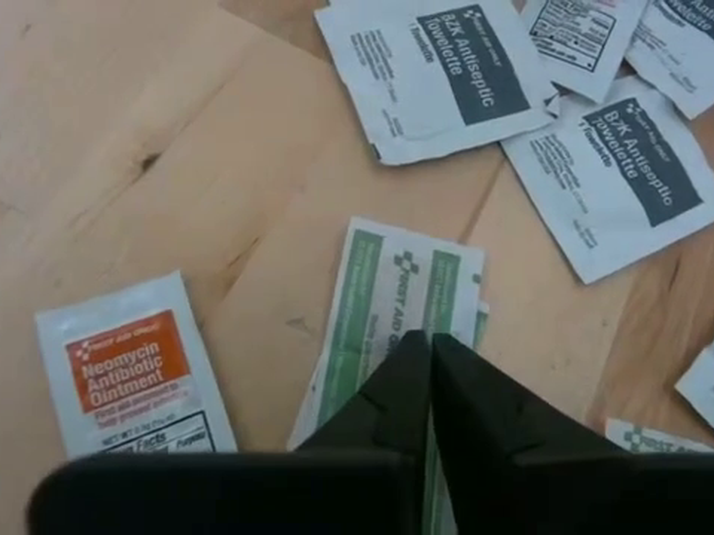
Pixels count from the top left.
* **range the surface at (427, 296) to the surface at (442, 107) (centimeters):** 5
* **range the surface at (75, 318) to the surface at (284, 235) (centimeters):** 5
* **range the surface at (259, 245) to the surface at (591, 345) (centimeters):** 9
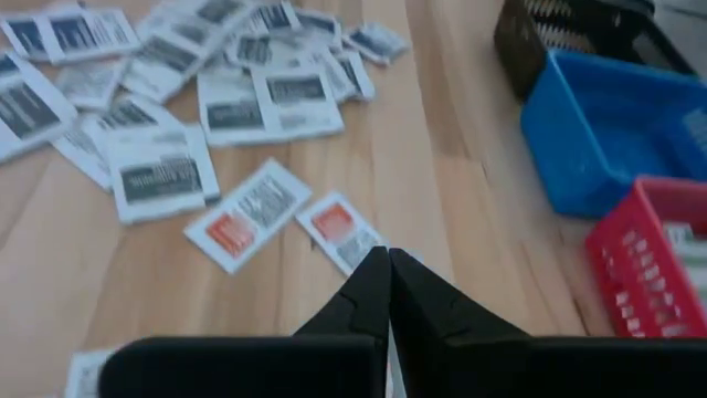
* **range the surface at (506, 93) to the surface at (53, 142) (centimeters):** 32
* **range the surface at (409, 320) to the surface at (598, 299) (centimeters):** 20
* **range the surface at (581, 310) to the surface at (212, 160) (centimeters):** 23
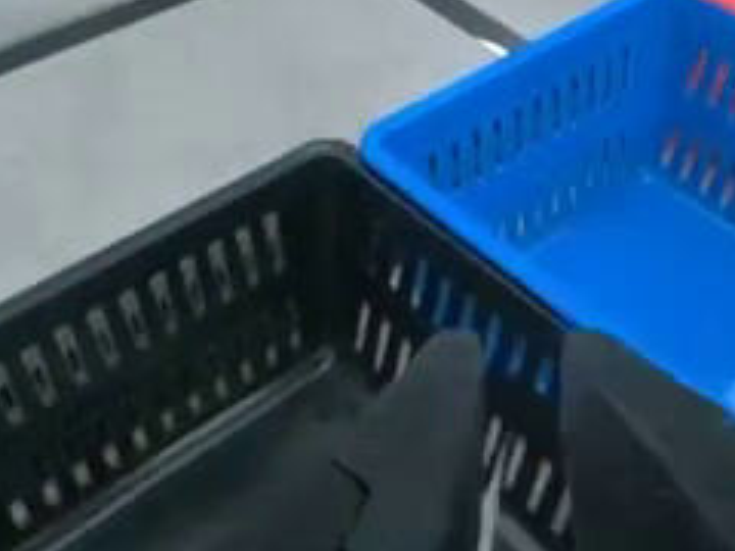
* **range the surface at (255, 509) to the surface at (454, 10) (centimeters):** 183
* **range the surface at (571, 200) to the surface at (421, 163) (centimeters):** 6
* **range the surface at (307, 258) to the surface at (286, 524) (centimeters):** 16
